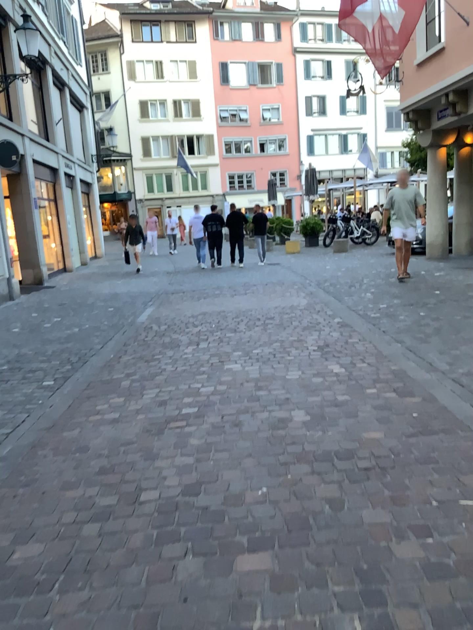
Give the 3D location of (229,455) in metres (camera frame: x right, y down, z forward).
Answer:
(-0.03, 0.78, 2.78)

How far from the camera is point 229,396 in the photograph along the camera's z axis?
3697mm

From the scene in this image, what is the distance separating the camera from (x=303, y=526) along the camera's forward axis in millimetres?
2082

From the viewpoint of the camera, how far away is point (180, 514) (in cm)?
225

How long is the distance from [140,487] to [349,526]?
3.35 ft

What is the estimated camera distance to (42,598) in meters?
1.80

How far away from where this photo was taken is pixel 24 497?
2.59 metres

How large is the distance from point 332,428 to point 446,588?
1.34m

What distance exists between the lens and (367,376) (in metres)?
3.91

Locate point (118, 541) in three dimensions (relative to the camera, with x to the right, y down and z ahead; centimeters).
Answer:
(-47, 93, 210)

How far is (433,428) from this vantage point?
9.65 ft

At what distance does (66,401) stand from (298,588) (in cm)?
271

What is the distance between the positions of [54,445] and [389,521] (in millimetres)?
2049

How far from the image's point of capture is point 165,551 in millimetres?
2002

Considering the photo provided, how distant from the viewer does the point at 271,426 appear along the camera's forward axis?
3.12 metres

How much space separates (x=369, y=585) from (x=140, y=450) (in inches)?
62.2

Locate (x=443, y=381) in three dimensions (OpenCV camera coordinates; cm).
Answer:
(149, 53, 376)
